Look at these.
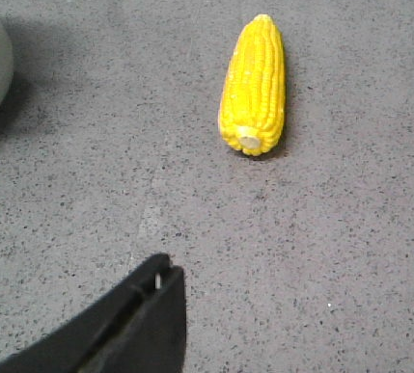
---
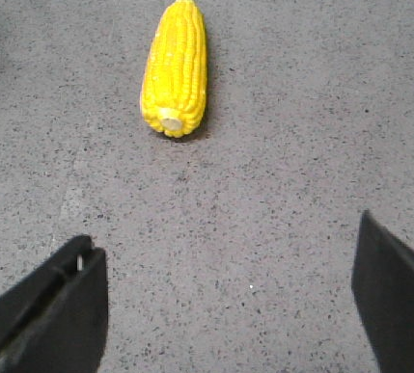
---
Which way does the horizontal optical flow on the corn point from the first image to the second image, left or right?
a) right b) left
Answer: b) left
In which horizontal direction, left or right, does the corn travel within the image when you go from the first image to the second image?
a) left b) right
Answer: a) left
